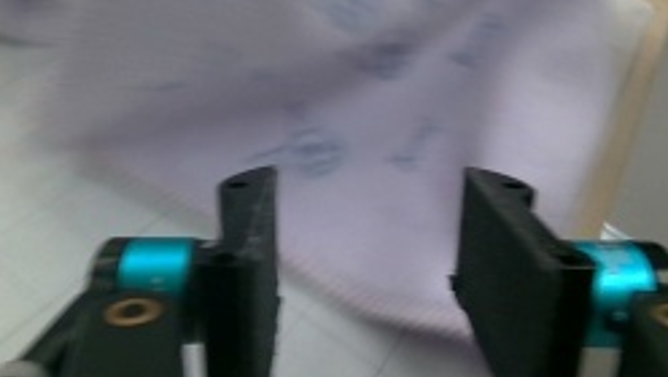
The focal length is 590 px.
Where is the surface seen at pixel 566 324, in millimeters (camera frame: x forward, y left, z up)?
(75, -29, -17)

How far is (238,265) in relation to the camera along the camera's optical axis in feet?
0.25

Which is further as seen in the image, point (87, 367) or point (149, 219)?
point (149, 219)

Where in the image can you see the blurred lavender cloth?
(321, 41)

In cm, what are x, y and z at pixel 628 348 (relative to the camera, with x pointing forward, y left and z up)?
(7.0, -3.5, -1.9)

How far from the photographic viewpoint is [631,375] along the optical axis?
0.07 metres

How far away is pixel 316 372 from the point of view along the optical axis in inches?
5.67

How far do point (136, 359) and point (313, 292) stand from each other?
0.335 ft

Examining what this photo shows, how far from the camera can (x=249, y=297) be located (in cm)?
7.5

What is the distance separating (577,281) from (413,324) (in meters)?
0.09

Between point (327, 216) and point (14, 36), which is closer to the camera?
point (327, 216)

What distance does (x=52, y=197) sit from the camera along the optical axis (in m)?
0.16

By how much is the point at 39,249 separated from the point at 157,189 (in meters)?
0.04

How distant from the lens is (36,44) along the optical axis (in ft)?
0.66

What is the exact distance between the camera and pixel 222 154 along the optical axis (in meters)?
0.18

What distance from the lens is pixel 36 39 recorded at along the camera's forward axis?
0.20m

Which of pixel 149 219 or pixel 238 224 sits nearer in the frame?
pixel 238 224

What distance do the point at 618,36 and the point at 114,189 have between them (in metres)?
0.29
